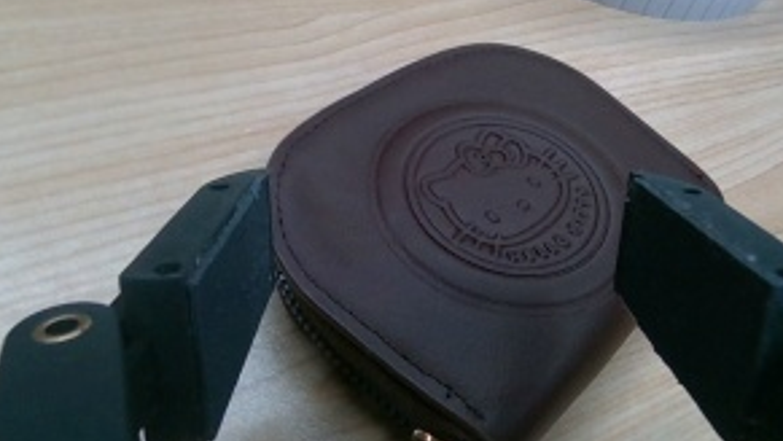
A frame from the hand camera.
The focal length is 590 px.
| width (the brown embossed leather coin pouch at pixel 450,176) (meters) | 0.086 |
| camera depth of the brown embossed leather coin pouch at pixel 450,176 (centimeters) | 14.0 |
